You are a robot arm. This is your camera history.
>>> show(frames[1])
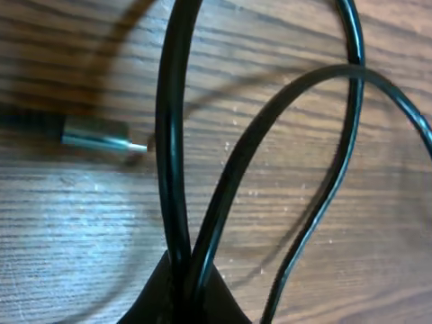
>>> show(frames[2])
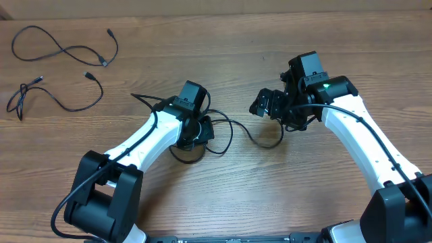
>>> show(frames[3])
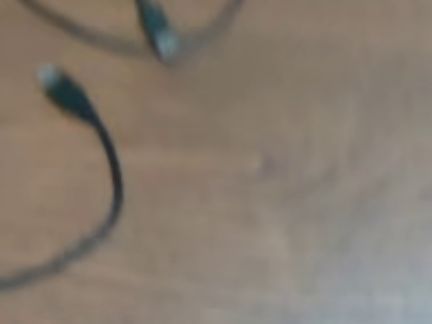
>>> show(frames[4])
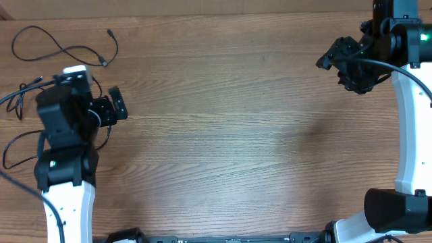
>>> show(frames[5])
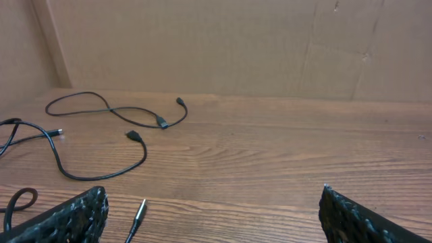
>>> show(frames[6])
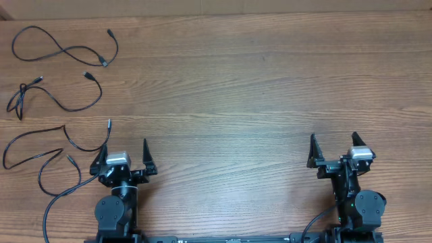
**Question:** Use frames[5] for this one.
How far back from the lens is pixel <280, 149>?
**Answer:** Its depth is about 0.403 metres.

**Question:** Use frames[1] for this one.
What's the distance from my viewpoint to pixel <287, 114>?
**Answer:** That's 0.125 metres.

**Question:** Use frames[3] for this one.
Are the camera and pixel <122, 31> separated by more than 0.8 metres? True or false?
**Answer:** False.

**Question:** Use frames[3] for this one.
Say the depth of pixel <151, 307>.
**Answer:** Estimated at 0.363 metres.

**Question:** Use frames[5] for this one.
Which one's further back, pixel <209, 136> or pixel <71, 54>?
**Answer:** Pixel <71, 54> is deeper.

